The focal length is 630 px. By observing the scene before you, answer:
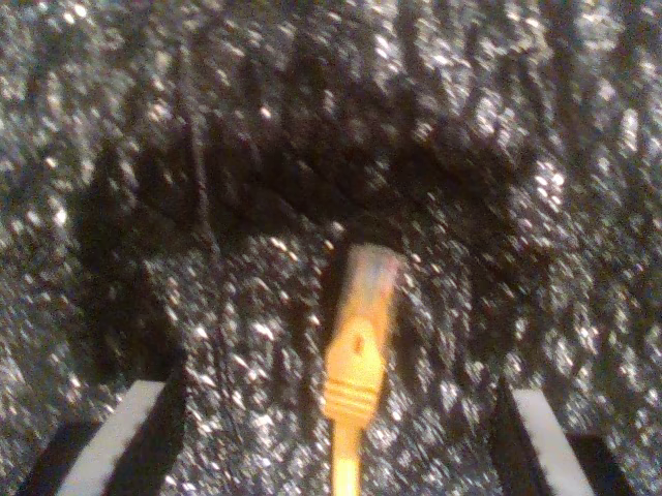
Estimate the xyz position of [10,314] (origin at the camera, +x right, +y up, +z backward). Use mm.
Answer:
(-67, -14, -130)

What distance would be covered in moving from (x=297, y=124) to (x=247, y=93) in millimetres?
11

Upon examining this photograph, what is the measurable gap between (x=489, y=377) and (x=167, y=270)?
0.080m

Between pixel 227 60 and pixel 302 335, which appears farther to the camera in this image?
pixel 302 335

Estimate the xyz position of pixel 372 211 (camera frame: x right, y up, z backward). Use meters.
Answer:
(0.007, 0.007, -0.131)

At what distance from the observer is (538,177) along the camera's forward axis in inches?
5.22

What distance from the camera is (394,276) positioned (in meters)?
0.134

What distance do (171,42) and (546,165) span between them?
0.256 feet

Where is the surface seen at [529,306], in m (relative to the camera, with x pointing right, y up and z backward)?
(0.044, -0.014, -0.146)

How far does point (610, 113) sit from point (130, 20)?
0.094 m

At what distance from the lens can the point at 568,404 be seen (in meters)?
0.160

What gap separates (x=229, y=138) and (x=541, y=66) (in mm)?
62

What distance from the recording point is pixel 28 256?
126 millimetres

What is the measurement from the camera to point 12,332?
0.431 feet

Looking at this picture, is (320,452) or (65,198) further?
(320,452)

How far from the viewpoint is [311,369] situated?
5.72 inches

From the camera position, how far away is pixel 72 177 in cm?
12.1

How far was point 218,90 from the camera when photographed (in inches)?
4.64

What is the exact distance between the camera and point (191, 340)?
0.138 metres

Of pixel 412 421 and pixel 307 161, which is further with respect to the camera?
pixel 412 421

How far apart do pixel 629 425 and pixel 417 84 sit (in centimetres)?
10.7
